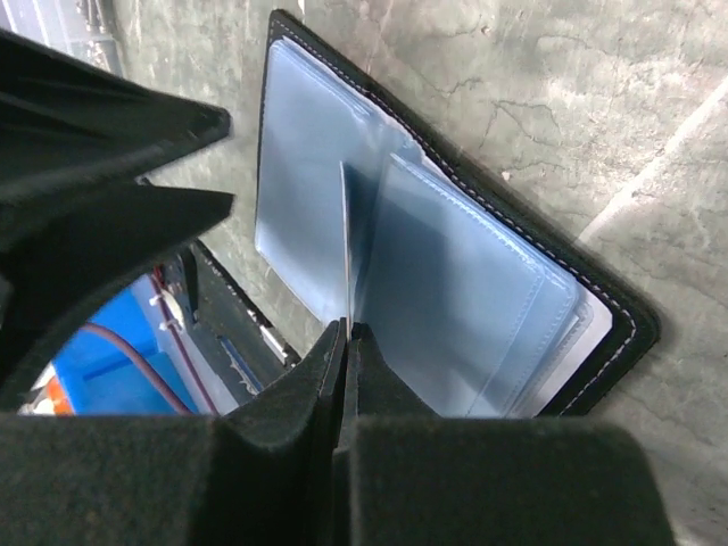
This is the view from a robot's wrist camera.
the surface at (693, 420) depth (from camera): 10.0 cm.
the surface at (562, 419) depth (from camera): 3.3 cm.
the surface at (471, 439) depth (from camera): 3.2 cm.
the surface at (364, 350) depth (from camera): 11.5 cm.
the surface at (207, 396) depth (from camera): 49.2 cm.
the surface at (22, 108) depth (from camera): 15.0 cm.
